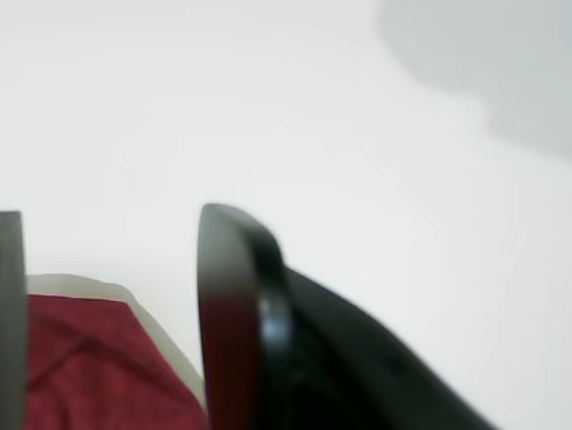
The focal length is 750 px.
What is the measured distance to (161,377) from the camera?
0.265 metres

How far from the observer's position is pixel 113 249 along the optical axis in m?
0.274

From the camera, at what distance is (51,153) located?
278mm

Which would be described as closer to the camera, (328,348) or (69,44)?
(328,348)

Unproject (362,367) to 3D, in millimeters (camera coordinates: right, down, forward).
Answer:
(7, 16, 80)

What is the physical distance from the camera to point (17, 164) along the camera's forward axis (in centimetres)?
28.3

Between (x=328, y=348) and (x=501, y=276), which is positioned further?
(x=501, y=276)

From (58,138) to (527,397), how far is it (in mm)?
179

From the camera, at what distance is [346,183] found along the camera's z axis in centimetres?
24.8

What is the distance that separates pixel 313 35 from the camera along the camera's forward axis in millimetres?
247

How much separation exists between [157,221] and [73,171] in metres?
0.039

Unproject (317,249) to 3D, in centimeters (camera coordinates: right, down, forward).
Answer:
(0.8, 1.1, 25.3)

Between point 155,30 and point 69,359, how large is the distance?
124mm

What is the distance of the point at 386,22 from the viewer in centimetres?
24.0

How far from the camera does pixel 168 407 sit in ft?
0.865

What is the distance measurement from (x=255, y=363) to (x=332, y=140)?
16.8 centimetres

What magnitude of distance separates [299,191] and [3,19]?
132 millimetres

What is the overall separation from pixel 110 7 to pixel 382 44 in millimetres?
94

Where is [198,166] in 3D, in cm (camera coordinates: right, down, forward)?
(-3.1, -1.6, 26.2)

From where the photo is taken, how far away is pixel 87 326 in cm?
27.2
